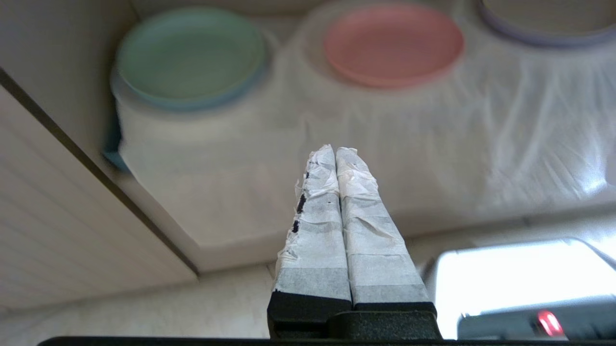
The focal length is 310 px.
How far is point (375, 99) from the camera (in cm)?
41.4
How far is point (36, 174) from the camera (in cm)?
37.3
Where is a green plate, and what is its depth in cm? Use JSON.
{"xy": [191, 53], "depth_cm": 47.0}
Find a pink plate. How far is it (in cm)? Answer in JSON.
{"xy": [394, 43], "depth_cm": 47.6}
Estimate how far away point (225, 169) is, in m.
0.429
